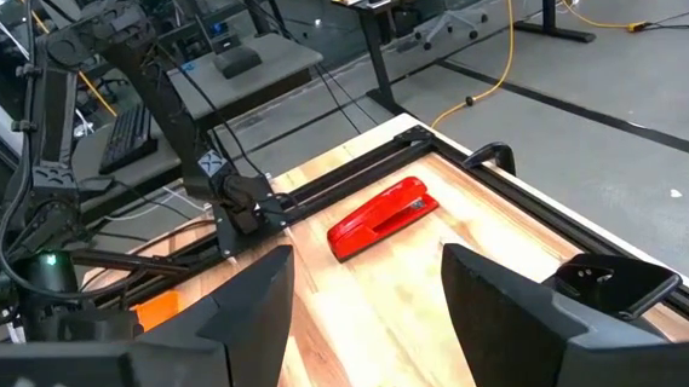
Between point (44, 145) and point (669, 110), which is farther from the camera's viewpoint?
point (669, 110)

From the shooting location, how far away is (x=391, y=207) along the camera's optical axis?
0.59 metres

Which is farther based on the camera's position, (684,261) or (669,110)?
(669,110)

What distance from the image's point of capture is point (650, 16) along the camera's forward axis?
2705 mm

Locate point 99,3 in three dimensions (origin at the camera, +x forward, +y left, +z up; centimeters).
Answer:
(43.6, 28.0, 21.8)

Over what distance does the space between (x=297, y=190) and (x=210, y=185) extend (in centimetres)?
18.7

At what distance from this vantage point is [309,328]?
1.670 feet

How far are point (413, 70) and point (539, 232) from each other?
291.1cm

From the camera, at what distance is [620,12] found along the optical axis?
113.27 inches

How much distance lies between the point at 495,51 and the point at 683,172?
176.0 cm

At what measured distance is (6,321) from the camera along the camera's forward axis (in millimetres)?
369

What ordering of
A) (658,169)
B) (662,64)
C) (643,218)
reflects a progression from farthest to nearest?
1. (662,64)
2. (658,169)
3. (643,218)

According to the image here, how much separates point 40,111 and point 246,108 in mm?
582

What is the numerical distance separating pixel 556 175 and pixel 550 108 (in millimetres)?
621

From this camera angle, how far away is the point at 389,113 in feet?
9.16

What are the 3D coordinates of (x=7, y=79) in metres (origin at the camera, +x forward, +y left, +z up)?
(2.891, 2.566, 0.872)

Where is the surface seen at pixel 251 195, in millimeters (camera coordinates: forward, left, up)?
(653, 156, -3)

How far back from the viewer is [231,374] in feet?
0.20

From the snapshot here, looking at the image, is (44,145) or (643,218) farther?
(643,218)

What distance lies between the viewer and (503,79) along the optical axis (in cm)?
265.4

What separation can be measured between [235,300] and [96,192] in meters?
1.00

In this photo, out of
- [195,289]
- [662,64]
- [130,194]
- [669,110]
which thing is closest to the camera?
[195,289]

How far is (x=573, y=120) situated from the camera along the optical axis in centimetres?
207.9
